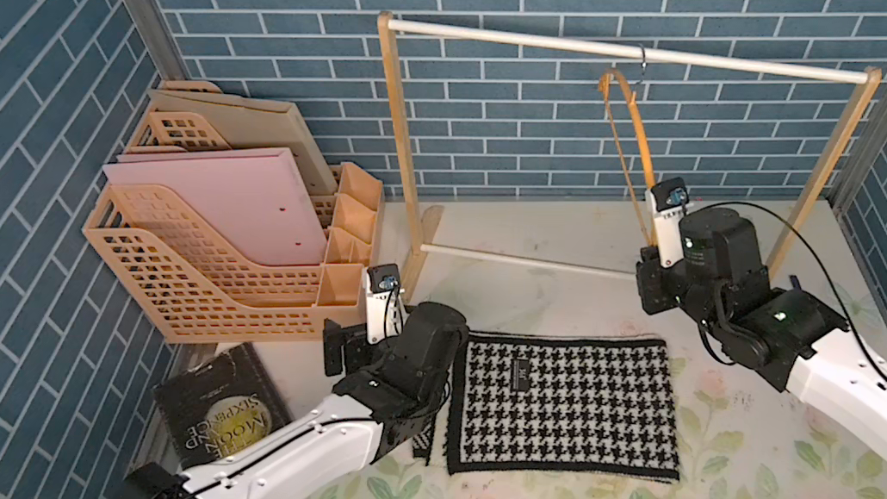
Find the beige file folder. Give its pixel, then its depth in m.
(249, 123), 0.966 m
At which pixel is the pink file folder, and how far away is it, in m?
(253, 206), 0.929 m
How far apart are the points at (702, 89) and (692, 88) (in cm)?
1.7
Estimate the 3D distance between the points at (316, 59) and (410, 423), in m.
0.666
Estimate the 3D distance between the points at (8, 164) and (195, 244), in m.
0.292
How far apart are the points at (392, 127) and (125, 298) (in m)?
0.463
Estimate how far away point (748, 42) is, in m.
1.010
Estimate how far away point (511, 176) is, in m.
1.229
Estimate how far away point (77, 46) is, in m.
0.827
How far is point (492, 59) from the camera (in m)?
1.035
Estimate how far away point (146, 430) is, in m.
0.978
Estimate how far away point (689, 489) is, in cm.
88.3
